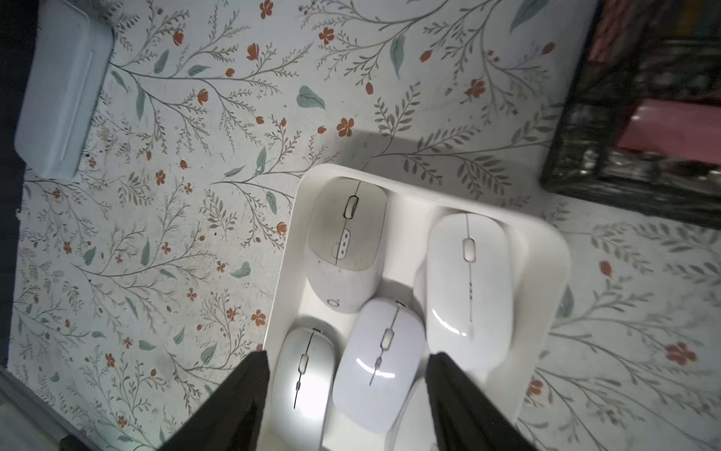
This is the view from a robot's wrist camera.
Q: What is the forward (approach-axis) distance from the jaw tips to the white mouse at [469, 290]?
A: Roughly 7.4 cm
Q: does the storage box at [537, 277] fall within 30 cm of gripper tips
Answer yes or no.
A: Yes
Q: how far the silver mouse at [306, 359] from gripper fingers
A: Roughly 15.7 cm
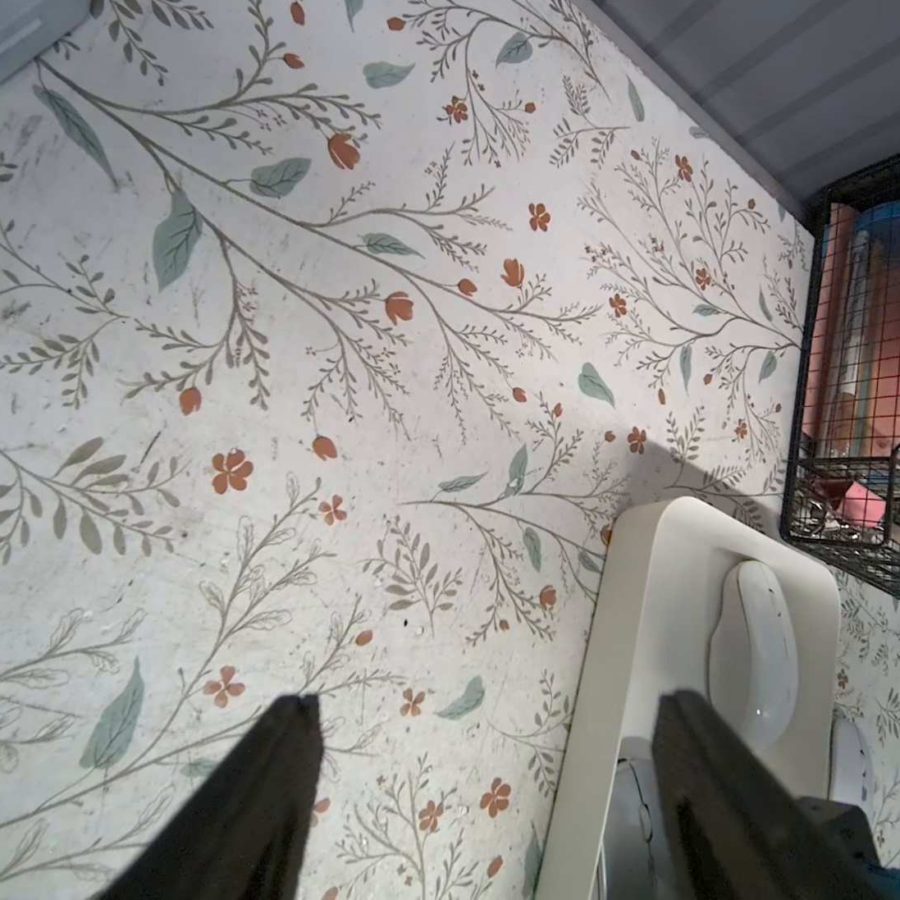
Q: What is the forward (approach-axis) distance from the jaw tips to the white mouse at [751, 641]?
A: Roughly 18.6 cm
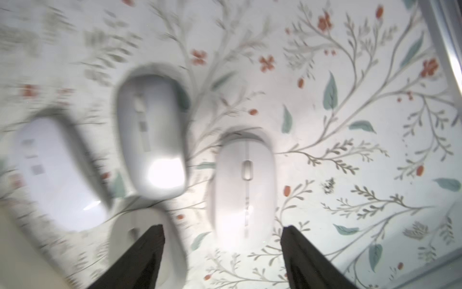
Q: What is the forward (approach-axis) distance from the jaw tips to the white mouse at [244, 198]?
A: Roughly 4.7 cm
